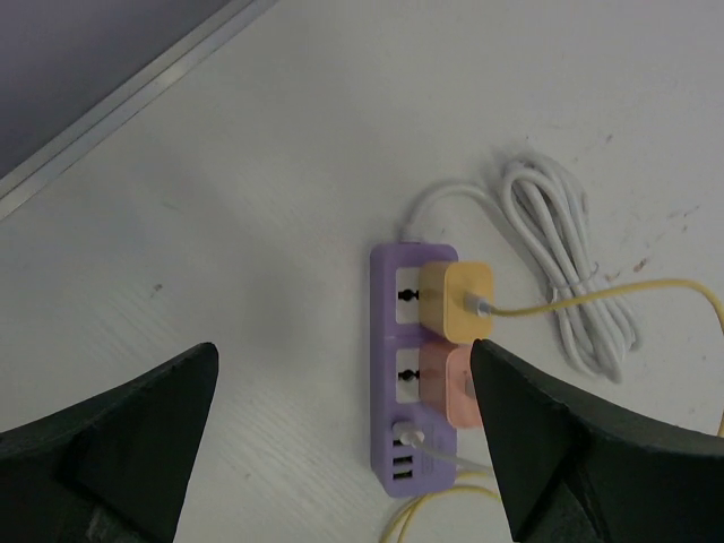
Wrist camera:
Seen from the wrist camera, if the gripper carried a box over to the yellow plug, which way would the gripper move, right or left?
Right
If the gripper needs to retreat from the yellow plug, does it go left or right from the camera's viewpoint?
Left
